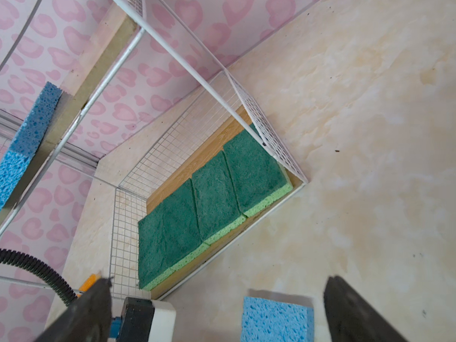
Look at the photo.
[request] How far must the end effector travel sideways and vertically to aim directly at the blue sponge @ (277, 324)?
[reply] right: 6.2 centimeters; down: 17.3 centimeters
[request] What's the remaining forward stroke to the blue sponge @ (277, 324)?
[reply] 8.9 centimeters
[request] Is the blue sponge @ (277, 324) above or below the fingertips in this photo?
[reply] below
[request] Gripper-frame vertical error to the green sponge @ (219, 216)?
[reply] down: 14.3 centimeters
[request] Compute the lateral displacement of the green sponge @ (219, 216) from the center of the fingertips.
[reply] right: 0.7 centimeters
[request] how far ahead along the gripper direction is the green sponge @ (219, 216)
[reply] 20.4 centimeters
